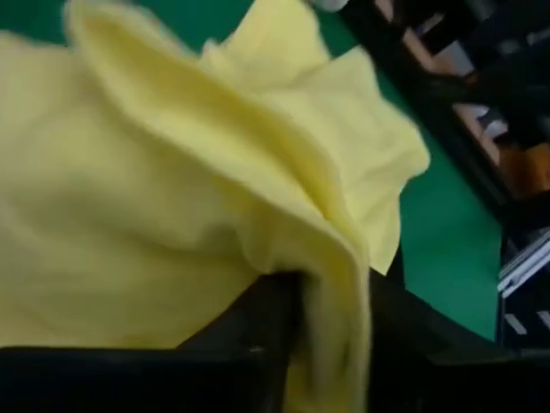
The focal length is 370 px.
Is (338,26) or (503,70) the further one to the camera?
(338,26)

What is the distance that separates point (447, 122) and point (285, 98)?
29.8cm

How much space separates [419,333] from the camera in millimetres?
62

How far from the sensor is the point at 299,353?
8.4 centimetres

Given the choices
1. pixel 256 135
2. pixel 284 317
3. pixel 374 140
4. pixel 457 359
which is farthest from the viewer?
pixel 374 140

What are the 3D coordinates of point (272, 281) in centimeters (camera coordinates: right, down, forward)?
(-0.1, 1.7, 8.6)

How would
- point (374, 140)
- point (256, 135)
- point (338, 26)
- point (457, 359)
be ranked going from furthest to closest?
point (338, 26) → point (374, 140) → point (256, 135) → point (457, 359)

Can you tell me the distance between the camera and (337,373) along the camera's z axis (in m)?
0.079

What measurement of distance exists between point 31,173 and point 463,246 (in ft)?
1.338

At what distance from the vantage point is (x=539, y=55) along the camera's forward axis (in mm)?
227

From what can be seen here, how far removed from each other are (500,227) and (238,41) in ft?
1.358

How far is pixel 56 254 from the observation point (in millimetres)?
107

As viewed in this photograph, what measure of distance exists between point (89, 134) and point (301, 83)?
7.87 inches

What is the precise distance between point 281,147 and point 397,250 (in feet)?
0.774

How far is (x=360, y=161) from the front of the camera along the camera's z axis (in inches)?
10.73

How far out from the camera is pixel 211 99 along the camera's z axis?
95 mm

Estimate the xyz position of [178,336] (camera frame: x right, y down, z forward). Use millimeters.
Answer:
(-32, 43, 121)

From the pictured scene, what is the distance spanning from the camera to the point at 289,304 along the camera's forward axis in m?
0.077

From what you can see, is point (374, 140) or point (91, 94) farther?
point (374, 140)

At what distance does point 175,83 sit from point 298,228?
0.164ft

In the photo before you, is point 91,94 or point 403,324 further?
point 91,94

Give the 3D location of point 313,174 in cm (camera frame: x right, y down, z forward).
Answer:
(0.9, -0.8, 9.2)

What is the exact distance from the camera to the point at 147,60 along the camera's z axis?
9.5cm
